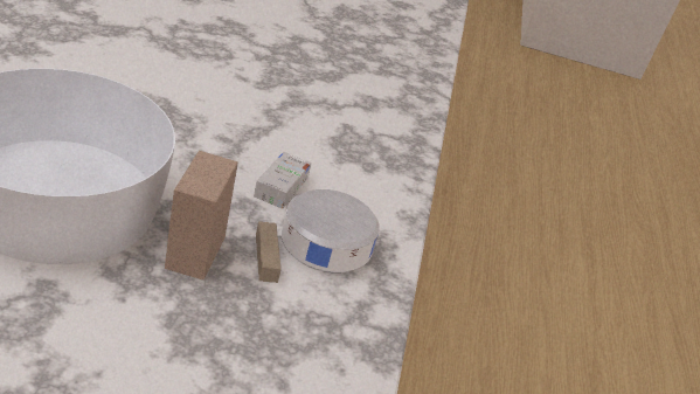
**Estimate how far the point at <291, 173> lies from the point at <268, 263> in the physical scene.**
14 centimeters.

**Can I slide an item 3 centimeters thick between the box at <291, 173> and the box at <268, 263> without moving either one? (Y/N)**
Y.

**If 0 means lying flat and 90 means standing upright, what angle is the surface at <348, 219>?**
0 deg.

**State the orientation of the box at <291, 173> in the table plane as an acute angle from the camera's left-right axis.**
70 deg.

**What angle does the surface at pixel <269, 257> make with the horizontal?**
0 deg.

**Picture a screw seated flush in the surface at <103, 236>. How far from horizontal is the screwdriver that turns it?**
10 deg.

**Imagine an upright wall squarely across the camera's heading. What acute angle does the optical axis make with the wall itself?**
56 deg.

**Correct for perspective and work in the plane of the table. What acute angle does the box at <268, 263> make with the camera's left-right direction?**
82 deg.

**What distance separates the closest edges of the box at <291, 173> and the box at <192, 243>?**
7 centimeters.

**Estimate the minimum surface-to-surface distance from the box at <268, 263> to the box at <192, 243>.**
3 centimeters.

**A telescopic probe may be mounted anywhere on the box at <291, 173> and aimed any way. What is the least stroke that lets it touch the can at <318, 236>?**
2 centimeters.

